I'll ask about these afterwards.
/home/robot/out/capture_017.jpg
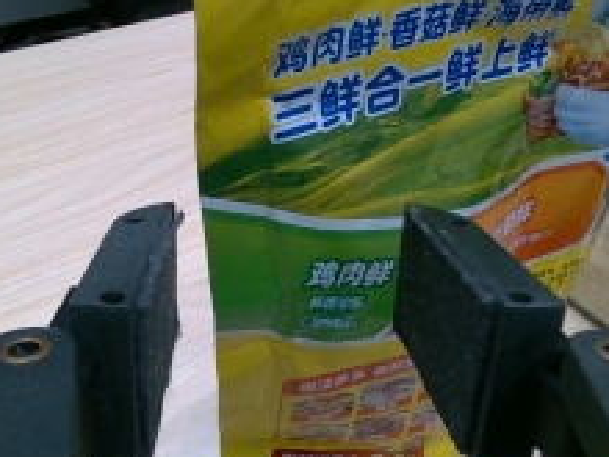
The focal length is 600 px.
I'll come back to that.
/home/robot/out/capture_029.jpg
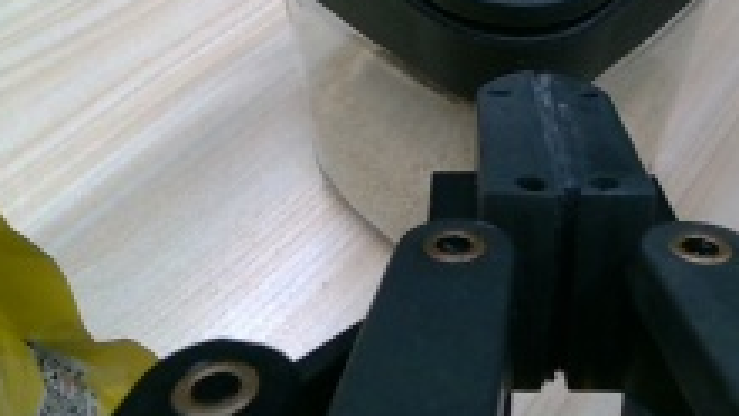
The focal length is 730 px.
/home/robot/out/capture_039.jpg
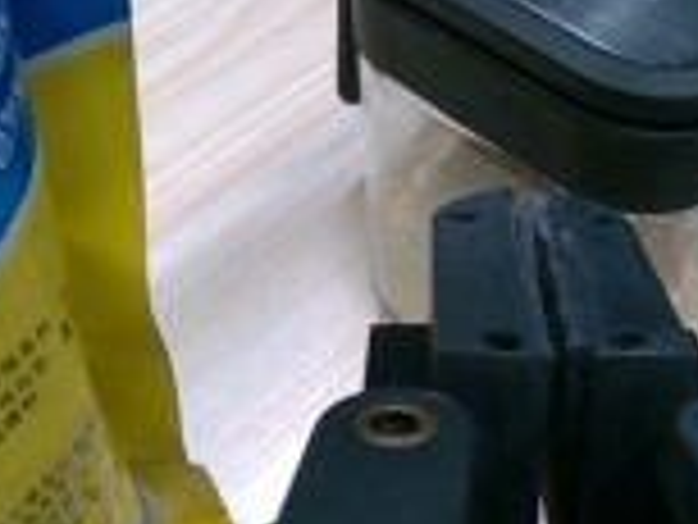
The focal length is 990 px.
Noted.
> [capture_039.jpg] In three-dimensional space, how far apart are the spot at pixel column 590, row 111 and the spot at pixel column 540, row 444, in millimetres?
66
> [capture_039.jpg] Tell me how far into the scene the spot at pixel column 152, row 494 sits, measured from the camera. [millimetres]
146
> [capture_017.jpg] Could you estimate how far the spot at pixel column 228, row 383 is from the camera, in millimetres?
115
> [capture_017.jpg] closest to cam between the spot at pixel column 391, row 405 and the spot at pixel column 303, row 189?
spot at pixel column 303, row 189
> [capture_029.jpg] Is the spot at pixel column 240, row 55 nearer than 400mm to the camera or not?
yes
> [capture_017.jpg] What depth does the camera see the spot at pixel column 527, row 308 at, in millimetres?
78
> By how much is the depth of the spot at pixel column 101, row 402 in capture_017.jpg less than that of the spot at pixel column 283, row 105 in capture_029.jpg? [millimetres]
140
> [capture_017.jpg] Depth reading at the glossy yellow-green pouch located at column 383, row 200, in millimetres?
100
